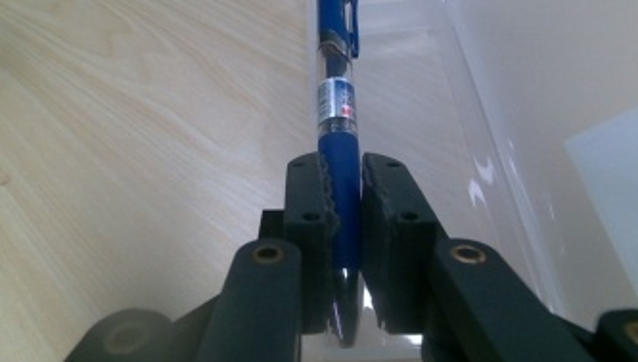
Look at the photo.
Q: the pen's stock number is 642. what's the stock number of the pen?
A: the pen's stock number is 642.
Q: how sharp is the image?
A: it's a bit soft and hazy, though the main shapes are still easy to make out.
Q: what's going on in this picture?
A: a black gripper is holding a blue pen, with a clear plastic container and a light wood-grain surface around it.
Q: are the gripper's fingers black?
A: yes, they're black.
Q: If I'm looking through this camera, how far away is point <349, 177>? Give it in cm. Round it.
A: Around 10 centimetres
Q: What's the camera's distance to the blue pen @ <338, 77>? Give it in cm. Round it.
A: Around 12 centimetres
